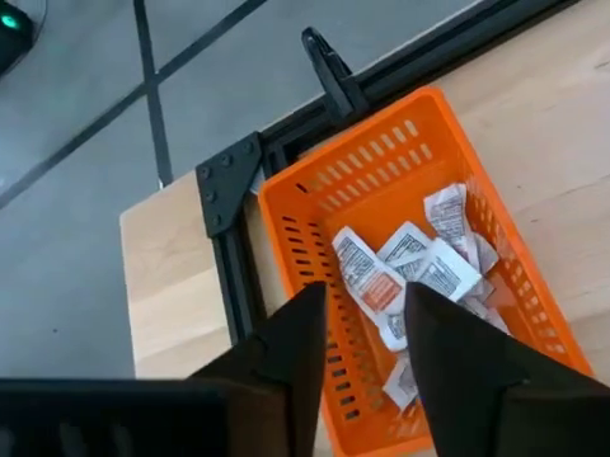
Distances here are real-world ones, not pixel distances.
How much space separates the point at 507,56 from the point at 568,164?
0.076m

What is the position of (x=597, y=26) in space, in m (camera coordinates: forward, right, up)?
(0.219, 0.160, 0.111)

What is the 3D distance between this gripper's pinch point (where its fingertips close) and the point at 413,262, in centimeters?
12.5

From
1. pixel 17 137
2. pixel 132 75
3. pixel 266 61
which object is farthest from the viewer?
pixel 17 137

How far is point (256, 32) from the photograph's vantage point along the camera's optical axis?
1.516m

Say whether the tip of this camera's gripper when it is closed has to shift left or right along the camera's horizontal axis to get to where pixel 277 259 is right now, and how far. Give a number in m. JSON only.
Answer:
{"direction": "left", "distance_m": 0.028}

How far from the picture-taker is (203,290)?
32.1 centimetres

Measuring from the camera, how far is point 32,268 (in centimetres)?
187.7

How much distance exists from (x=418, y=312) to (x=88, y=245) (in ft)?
6.104

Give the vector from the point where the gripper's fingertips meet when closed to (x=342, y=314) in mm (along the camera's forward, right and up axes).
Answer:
(133, 9, -31)

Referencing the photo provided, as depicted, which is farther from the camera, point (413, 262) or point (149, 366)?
point (149, 366)

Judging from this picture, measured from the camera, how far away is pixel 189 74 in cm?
165.2

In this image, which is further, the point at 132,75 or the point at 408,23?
the point at 132,75

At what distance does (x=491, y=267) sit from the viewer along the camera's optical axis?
0.683 ft

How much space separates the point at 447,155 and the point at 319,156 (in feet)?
0.237

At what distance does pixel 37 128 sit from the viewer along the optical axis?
7.040 ft

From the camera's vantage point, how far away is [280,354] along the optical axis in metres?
0.067

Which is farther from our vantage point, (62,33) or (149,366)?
(62,33)

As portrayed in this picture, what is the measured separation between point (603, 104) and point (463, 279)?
0.120 metres

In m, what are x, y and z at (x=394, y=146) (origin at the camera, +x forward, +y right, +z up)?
(0.228, 0.050, 0.046)

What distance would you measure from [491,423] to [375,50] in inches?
52.19

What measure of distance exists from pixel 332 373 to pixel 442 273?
0.255 ft

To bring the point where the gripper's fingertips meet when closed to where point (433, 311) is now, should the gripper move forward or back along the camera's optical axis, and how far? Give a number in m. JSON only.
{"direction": "back", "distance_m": 0.025}

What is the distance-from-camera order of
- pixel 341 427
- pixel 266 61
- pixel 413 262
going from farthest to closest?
pixel 266 61
pixel 413 262
pixel 341 427

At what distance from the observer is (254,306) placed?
0.277m

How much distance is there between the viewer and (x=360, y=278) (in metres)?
0.243

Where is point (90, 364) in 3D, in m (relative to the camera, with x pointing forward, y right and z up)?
(1.559, -0.806, -0.515)
